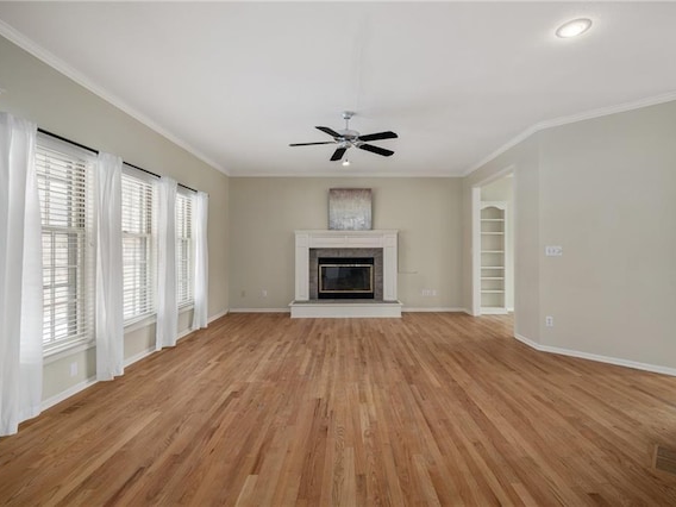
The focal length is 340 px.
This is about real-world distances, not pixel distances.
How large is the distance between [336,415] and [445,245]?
17.3ft

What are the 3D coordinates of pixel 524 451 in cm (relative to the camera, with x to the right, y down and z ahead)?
(119, 127, 211)

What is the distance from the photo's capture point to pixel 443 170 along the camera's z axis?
22.5 feet

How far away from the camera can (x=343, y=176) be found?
7.11 meters

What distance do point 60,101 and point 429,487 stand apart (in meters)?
4.08

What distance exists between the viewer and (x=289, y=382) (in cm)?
335

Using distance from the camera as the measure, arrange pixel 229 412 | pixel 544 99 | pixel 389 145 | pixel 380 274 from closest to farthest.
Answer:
pixel 229 412
pixel 544 99
pixel 389 145
pixel 380 274

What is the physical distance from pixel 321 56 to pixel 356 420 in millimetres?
2878

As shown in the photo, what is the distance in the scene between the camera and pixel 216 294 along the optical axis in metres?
6.61

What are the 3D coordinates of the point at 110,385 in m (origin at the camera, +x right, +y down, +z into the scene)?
(-2.19, 1.27, 3.39)

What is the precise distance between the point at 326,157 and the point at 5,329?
461 centimetres

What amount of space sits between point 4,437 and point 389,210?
20.4 ft

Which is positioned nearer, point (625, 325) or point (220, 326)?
point (625, 325)

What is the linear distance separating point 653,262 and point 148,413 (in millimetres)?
5101

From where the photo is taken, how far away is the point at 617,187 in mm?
3733

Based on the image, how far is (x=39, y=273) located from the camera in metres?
2.71

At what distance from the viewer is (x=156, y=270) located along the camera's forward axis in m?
4.53

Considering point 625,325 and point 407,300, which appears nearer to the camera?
point 625,325

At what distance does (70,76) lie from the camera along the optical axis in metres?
3.14

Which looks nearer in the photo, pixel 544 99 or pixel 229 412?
pixel 229 412

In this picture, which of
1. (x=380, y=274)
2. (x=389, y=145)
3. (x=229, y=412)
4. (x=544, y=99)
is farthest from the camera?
(x=380, y=274)

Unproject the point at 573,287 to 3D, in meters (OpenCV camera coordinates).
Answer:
(2.91, 0.42, 4.05)

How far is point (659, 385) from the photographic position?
10.3ft
